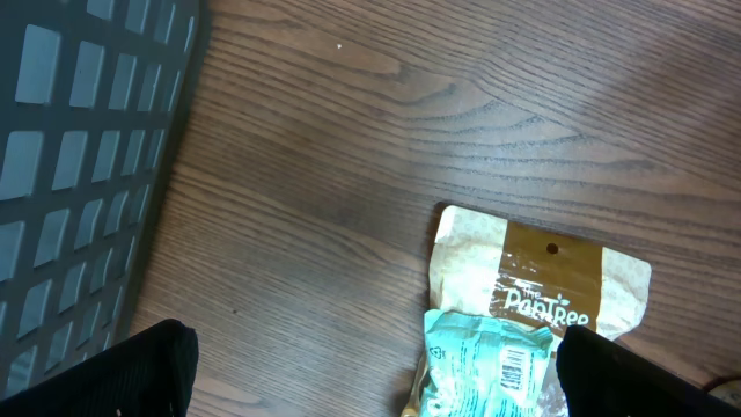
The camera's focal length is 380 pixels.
| gripper-frame in-plane fingertip move to the teal packet at (488, 357) | 0.074 metres to the right, 0.115 metres down |
| the grey basket at (96, 70) depth along approach from fingertips | 0.089 metres |
| Camera frame vertical offset sign from the gripper's centerline for the grey basket at (96, 70) | Up |
| TCP lateral offset to the grey basket at (96, 70) | 0.111 metres to the left |
| tool tip to the teal packet at (488, 357) along axis | 0.101 metres |
